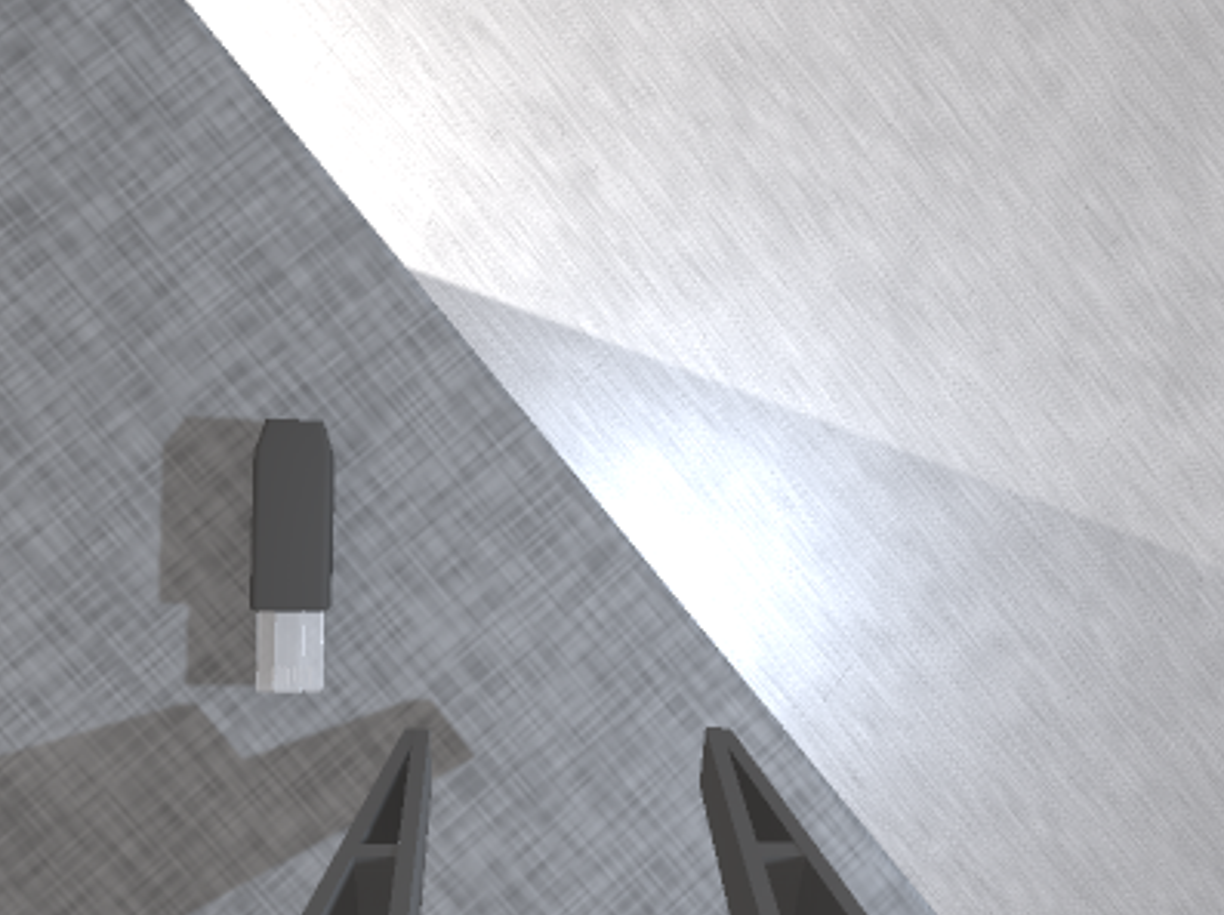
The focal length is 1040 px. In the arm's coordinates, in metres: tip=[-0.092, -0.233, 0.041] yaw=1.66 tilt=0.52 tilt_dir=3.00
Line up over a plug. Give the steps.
Plug: at (291, 553)
Going straight down, the gripper lands at: (537, 728)
Offset right in the image ≈ -0.047 m
Offset up in the image ≈ 0.035 m
Image right, in the arm's axes = (cos(yaw), sin(yaw)) = (cos(1.66), sin(1.66)) = (-0.089, 0.996)
Image up, in the arm's axes = (-sin(yaw), cos(yaw)) = (-0.996, -0.089)
Move = offset right · image right + offset up · image up = -0.047 · (-0.089, 0.996) + 0.035 · (-0.996, -0.089) = (-0.031, -0.050) m
Target = tip + move = (-0.092, -0.233) + (-0.031, -0.050) = (-0.123, -0.283) m
Distance to move = √((-0.031)² + (-0.050)²) = 0.059 m
Lined up to begin with (within 0.02 m)? 0.059 ≥ 0.02, so no
